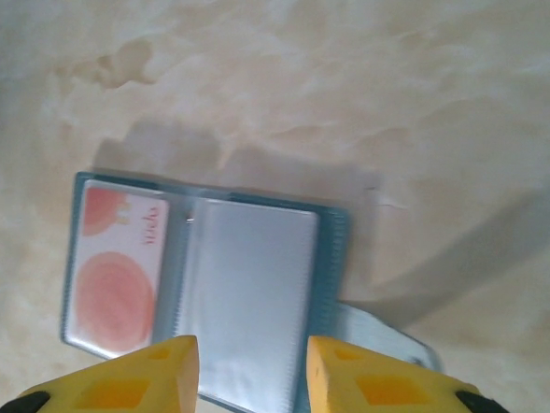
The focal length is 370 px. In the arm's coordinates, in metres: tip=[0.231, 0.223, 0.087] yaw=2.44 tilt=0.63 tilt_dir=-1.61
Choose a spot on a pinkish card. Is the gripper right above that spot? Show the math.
Pinkish card: at (119, 277)
Going straight down, the gripper lands at: (320, 302)
Gap right in the picture ≈ -0.107 m
Gap up in the picture ≈ 0.005 m
Picture right, in the arm's axes = (cos(yaw), sin(yaw)) = (cos(2.44), sin(2.44)) = (-0.764, 0.645)
Picture up, in the arm's axes = (-sin(yaw), cos(yaw)) = (-0.645, -0.764)
Move = gap right × picture right + gap up × picture up = -0.107 × (-0.764, 0.645) + 0.005 × (-0.645, -0.764) = (0.079, -0.073) m
Target = tip + move = (0.231, 0.223) + (0.079, -0.073) = (0.310, 0.150) m
Length of the move = √(0.079² + (-0.073)²) = 0.108 m
Lined up (within 0.02 m)? 0.108 ≥ 0.02, so no
